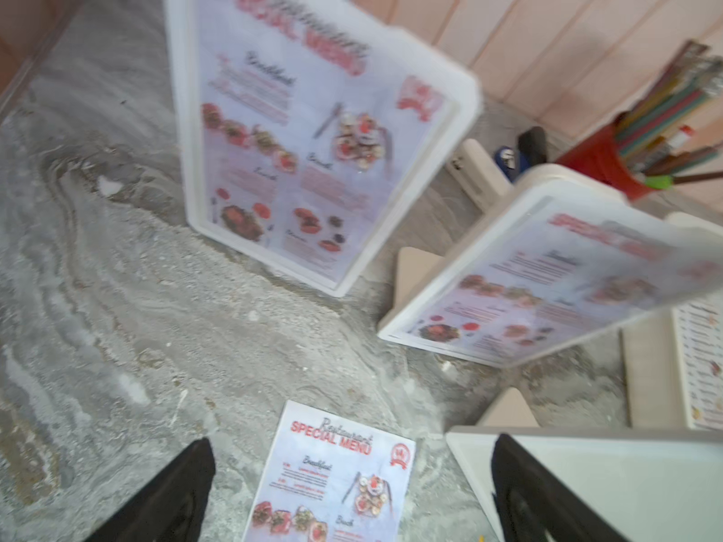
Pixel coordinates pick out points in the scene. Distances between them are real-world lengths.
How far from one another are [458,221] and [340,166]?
237 mm

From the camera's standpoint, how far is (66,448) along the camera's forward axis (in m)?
0.23

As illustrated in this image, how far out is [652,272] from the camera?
20.2 centimetres

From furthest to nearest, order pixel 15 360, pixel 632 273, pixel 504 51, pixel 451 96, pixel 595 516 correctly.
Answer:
pixel 504 51 > pixel 15 360 > pixel 632 273 > pixel 451 96 > pixel 595 516

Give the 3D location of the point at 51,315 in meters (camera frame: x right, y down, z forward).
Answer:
(-0.260, 0.035, 0.245)

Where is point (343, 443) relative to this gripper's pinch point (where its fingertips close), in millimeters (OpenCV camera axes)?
(-14, 103, 194)

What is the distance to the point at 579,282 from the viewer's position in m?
0.21

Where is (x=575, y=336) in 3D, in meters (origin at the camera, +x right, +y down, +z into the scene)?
(0.190, 0.055, 0.277)

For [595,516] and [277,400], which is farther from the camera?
[277,400]

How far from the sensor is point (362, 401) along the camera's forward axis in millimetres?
305

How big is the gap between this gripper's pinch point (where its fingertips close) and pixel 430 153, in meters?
0.15

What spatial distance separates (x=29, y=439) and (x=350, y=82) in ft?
1.10

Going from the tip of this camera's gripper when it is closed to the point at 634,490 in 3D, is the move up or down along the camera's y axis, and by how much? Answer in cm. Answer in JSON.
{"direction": "down", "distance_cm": 7.4}

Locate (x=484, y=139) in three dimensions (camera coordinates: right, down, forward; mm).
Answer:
(173, -174, 442)

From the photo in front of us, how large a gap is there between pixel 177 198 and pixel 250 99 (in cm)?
16.7

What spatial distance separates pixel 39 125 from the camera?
0.28 meters

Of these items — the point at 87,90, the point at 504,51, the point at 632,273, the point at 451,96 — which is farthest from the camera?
the point at 504,51

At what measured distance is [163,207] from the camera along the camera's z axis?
29.2cm

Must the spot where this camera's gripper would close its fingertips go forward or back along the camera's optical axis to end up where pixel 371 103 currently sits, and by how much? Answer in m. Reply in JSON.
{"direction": "forward", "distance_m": 0.073}

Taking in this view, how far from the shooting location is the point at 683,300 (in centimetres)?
22.2

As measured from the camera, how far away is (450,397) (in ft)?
1.10

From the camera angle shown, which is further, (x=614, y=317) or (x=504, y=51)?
(x=504, y=51)

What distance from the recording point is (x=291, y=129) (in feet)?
0.63

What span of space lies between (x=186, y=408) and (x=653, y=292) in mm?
370

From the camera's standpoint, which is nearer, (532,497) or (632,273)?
(532,497)

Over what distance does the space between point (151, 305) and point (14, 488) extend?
15.0 cm

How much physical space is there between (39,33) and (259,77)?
317 millimetres
